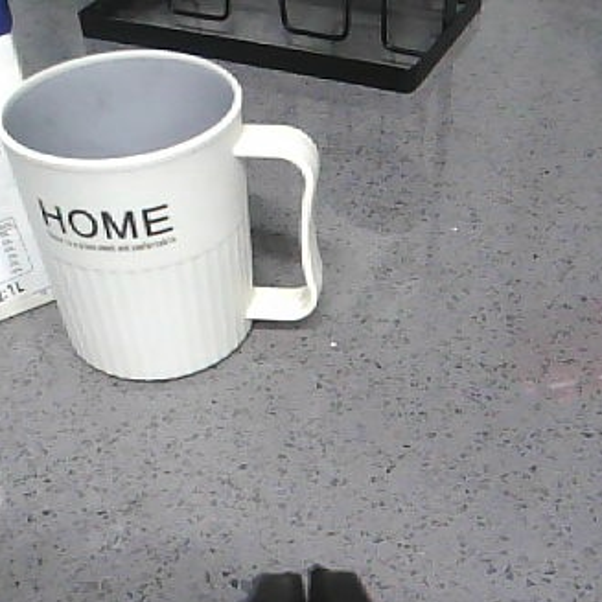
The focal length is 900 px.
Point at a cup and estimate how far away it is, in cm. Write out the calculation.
Position in the image: (146, 286)
Endpoints: (127, 53), (230, 352)
Span in pixels = √((230 - 127)² + (352 - 53)²) = 316 px
Real span ≈ 11.7 cm
Distance = focal length × real span / span in pixels = 900 × 11.7 / 316 = 33.3 cm
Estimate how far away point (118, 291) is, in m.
0.318
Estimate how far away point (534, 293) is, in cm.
38.2
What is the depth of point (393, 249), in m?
0.408
